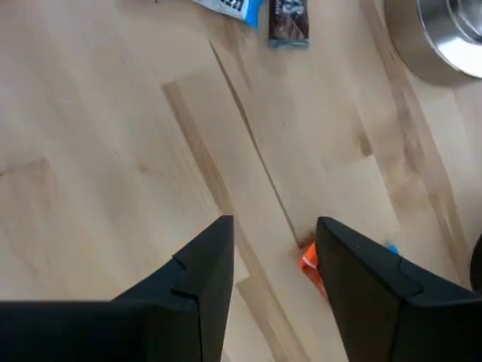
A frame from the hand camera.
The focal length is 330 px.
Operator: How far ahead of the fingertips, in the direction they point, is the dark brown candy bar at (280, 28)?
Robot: Approximately 5.9 inches
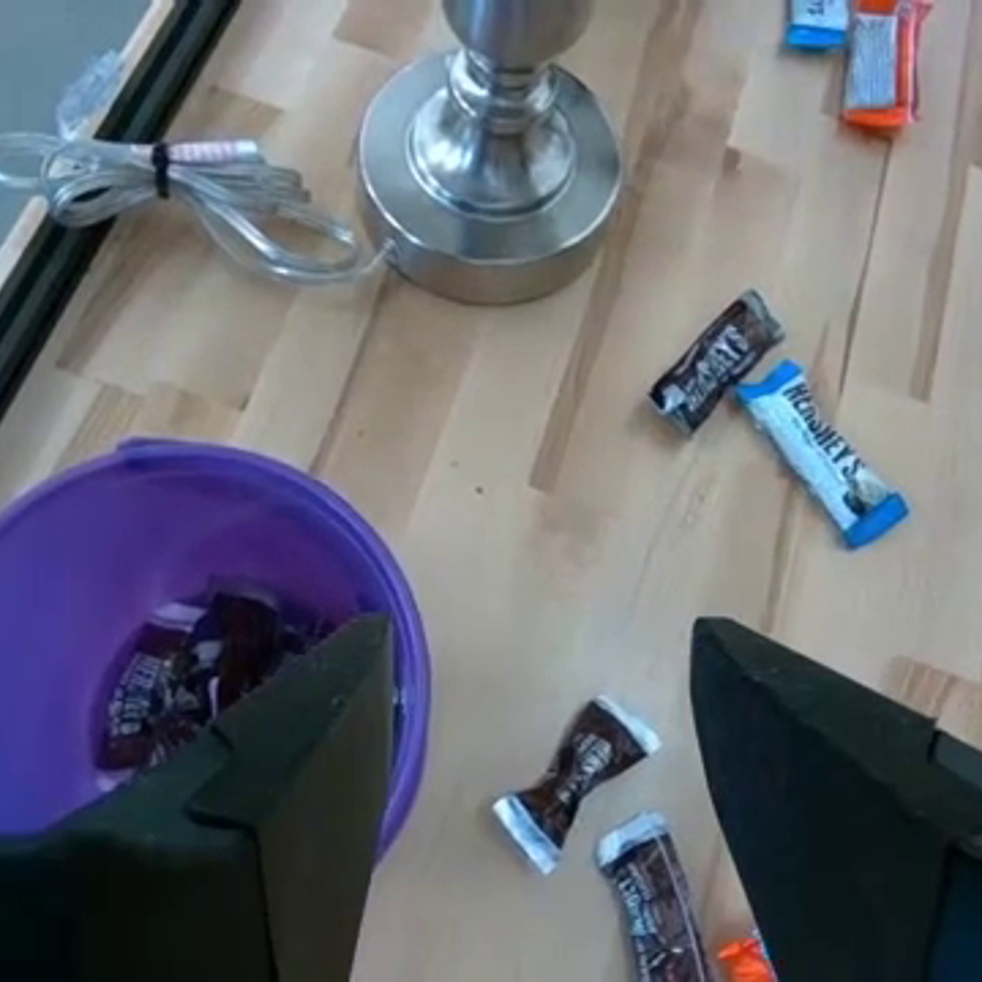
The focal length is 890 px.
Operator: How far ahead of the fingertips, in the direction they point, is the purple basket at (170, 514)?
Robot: Approximately 7.3 inches
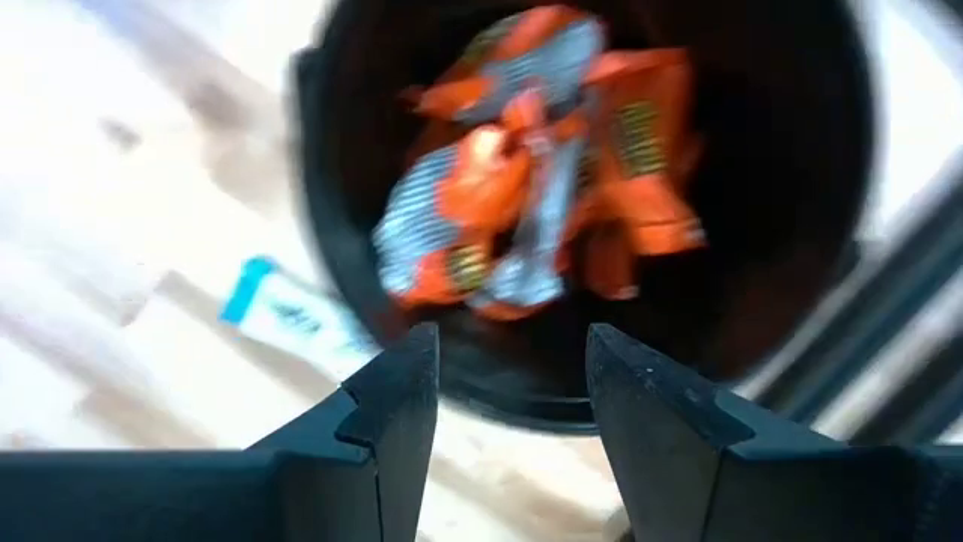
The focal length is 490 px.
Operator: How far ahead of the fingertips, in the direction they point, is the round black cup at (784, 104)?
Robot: Approximately 2.2 inches
